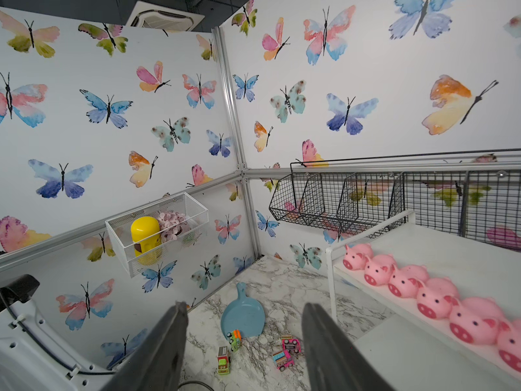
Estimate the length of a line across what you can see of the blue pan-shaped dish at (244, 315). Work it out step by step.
Actual size ≈ 18.4 cm
Edges: (239, 282), (244, 337)
Apparent size = √((244 - 239)² + (337 - 282)²) = 55 px
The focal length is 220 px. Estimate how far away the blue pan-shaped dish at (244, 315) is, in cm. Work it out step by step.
Distance from the camera = focal length × actual size / apparent size = 220 × 18.4 / 55 = 73.6 cm
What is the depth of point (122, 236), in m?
0.666
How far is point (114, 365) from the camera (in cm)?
71.7
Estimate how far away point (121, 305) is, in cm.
72.7
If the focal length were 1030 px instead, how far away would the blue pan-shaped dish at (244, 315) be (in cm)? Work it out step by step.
Distance from the camera = focal length × actual size / apparent size = 1030 × 18.4 / 55 = 344.6 cm
